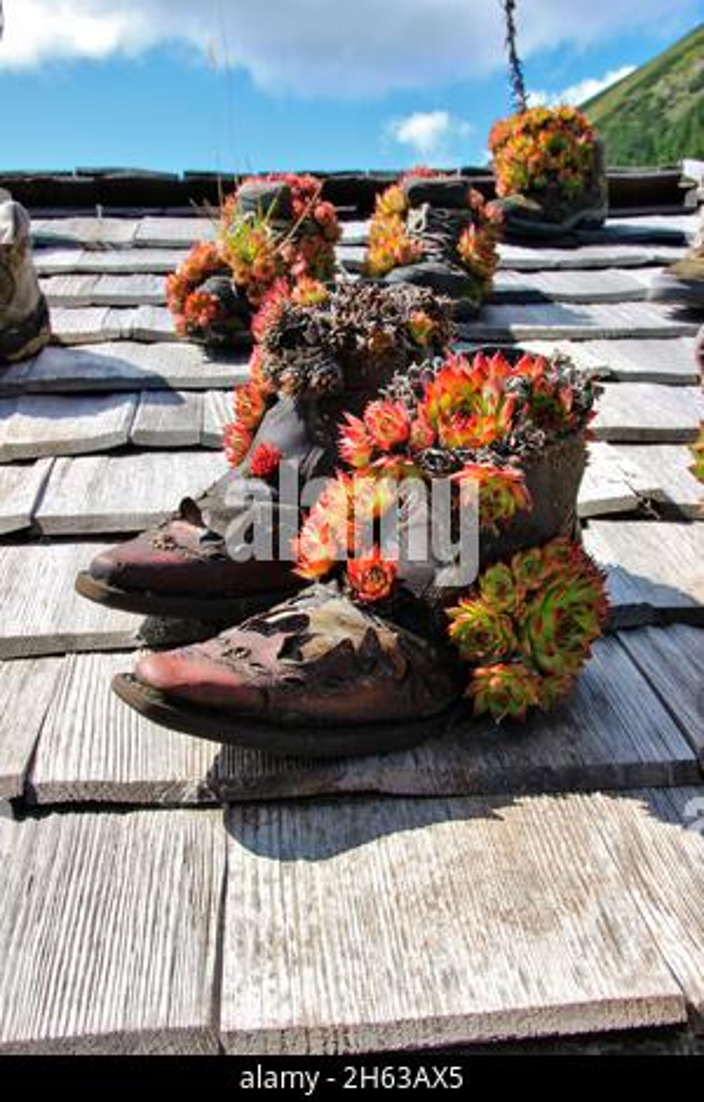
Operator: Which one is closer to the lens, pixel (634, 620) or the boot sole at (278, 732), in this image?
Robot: boot sole at (278, 732)
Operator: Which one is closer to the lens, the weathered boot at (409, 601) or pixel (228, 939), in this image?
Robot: pixel (228, 939)
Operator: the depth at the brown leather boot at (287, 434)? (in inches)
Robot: 46.2
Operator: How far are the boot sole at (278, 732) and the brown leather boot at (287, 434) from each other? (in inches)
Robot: 11.7
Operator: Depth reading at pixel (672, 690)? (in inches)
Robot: 42.4
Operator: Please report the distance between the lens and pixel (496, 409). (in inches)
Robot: 40.9
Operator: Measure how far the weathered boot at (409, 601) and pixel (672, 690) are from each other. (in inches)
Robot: 8.0
